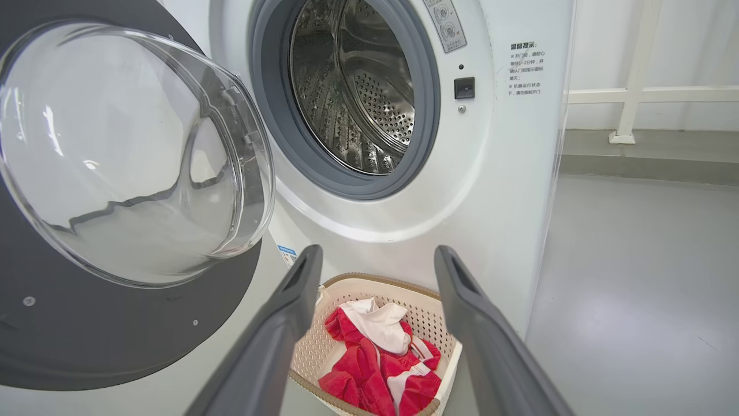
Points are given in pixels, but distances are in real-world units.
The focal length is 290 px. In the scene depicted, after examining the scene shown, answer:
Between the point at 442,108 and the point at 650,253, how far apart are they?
2.208 ft

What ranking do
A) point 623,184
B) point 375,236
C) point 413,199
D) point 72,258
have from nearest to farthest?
point 72,258, point 413,199, point 375,236, point 623,184

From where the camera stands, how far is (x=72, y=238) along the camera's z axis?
224mm

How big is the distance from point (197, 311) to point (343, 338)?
0.299 m

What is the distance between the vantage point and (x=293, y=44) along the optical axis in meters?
0.473

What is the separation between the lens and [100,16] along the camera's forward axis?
0.257 meters

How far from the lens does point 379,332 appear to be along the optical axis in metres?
0.505

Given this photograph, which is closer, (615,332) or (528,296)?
(528,296)

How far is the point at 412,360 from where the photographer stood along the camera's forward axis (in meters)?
0.462

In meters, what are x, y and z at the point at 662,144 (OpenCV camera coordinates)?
(0.954, -0.200, 0.878)

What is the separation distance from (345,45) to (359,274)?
527 mm

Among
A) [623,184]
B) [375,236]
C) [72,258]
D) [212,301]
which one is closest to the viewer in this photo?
[72,258]

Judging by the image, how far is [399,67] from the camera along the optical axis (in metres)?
0.655

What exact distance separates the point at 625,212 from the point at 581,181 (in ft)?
0.652

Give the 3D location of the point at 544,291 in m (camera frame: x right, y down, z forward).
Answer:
(0.379, 0.182, 0.602)

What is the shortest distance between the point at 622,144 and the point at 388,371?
1.050 m

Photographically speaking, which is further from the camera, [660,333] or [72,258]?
[660,333]

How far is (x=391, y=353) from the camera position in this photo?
1.600 feet

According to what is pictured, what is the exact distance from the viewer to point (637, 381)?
42.5cm

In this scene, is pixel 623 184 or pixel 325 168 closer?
pixel 325 168

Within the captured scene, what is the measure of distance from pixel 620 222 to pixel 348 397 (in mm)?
806

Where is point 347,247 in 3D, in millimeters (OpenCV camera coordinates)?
(-40, 82, 567)

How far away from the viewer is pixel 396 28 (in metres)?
0.304
